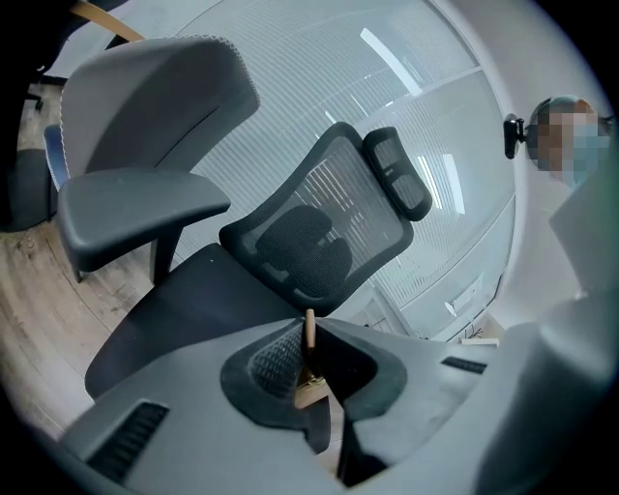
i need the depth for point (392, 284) 818 mm
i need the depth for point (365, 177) 451 mm
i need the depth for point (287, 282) 492 mm
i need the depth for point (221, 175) 510 mm
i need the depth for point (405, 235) 538 mm
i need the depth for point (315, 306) 537 mm
